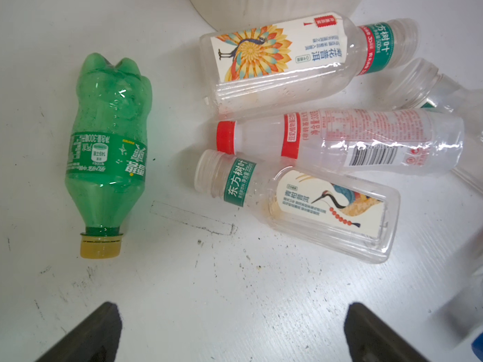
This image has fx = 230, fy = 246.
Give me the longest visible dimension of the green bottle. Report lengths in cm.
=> about 15.6 centimeters
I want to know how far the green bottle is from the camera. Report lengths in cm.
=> about 18.1 centimeters
